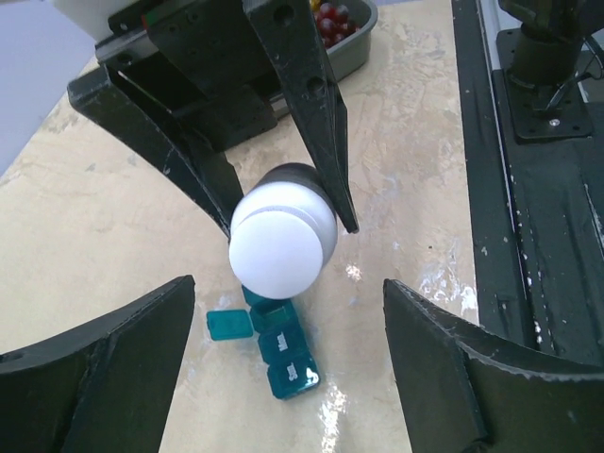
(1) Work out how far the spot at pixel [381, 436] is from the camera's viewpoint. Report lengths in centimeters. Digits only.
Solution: 27.8
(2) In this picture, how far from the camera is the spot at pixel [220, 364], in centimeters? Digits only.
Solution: 33.7
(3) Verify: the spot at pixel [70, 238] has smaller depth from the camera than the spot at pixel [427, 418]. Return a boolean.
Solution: false
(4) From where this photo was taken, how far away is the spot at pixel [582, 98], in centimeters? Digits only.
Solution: 39.2
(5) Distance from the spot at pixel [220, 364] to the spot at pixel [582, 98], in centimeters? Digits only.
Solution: 46.4
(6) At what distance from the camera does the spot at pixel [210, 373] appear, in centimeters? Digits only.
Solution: 33.5
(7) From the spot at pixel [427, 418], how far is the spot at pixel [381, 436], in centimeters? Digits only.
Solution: 21.4
